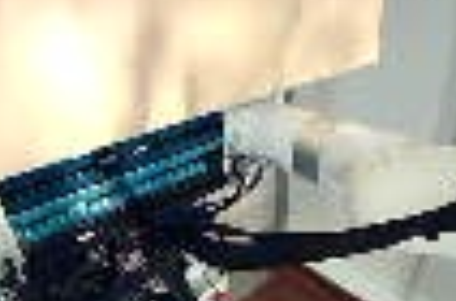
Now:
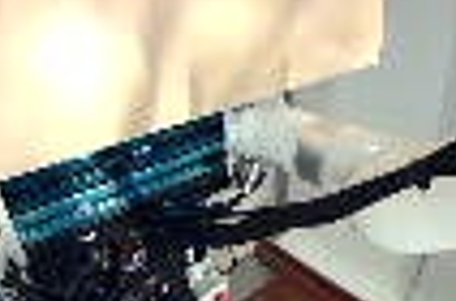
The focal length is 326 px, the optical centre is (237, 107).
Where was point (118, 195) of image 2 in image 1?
[113, 195]
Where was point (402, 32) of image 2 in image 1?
[401, 31]
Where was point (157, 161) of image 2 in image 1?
[151, 160]
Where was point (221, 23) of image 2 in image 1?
[219, 23]
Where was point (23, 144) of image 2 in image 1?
[23, 146]
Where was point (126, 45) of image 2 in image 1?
[124, 45]
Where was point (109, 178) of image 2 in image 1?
[104, 177]
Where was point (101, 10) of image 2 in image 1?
[98, 10]
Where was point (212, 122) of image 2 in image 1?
[207, 121]
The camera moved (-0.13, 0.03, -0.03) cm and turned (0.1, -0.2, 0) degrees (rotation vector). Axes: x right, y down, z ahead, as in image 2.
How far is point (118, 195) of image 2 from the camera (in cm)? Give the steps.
In image 1: (113, 195)
Lens distortion: too large to triangulate
Depth by eye: about 42.0 cm
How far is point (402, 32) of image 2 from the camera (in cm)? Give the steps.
In image 1: (401, 31)
Lens distortion: too large to triangulate
Depth by eye: about 110.1 cm
